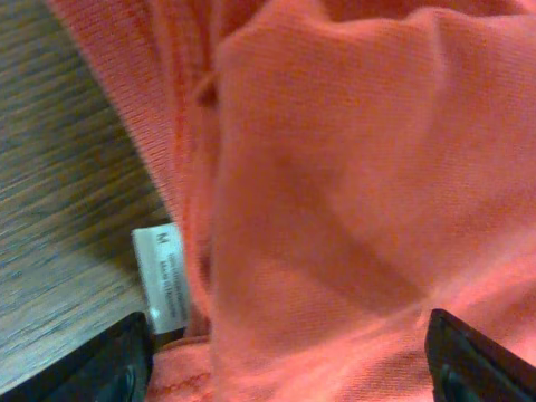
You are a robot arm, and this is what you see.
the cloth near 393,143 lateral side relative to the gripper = Right
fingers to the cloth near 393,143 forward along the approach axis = 1.9 centimeters
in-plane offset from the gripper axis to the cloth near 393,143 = 2.7 centimeters right, then 4.5 centimeters up
